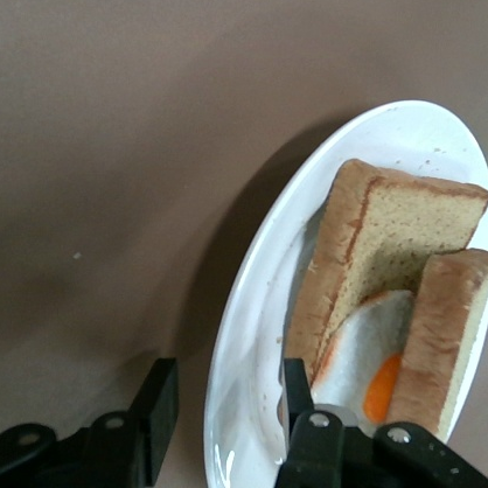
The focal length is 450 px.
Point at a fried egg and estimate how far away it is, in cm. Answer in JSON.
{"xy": [356, 374], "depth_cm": 19.5}
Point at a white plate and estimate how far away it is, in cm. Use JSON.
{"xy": [413, 137], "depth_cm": 20.9}
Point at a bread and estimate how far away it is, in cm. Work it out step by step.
Position in the image: (458, 280)
Edge pixels: (410, 329), (470, 347)
Size in pixels = sqrt((470 - 410)^2 + (347 - 329)^2) = 63 px
True size: about 2.6 cm
Distance = focal length * true size / size in pixels = 450 * 2.6 / 63 = 18.6 cm
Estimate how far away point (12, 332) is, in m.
0.13
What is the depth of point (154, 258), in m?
0.16
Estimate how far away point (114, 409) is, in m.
0.16
